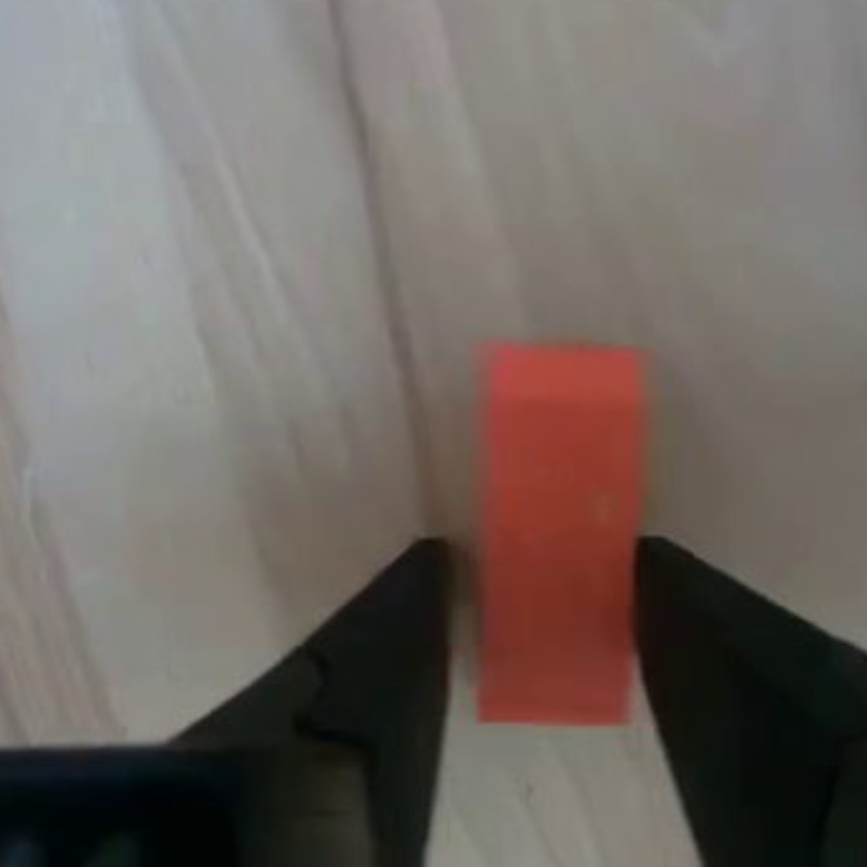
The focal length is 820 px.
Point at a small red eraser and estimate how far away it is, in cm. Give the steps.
Position in the image: (561, 503)
Opposite edges: (551, 723), (567, 347)
Size in pixels = √((567 − 551)² + (723 − 347)²) = 376 px
Actual size ≈ 4.5 cm
Depth = focal length × actual size / size in pixels = 820 × 4.5 / 376 = 9.8 cm
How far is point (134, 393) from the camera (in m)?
0.10
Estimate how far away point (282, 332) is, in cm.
9.6
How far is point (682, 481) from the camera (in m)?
0.10
